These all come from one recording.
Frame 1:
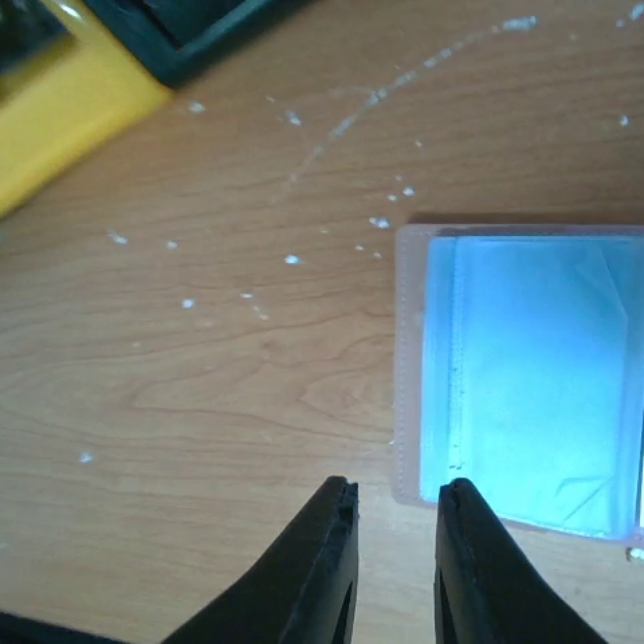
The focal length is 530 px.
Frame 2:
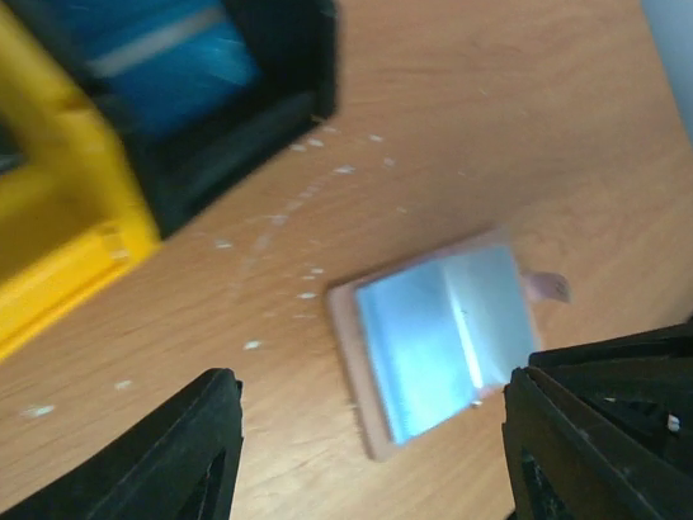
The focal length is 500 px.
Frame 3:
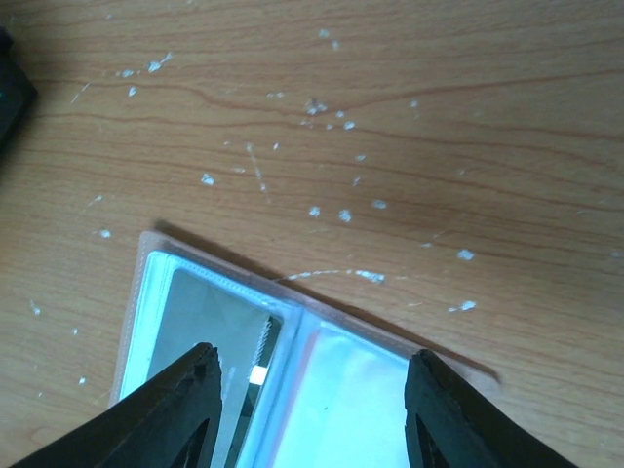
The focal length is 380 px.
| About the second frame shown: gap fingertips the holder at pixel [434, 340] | 23 cm. |
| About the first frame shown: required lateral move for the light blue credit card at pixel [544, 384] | Right. |
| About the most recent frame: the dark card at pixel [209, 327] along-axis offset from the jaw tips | 5 cm. |
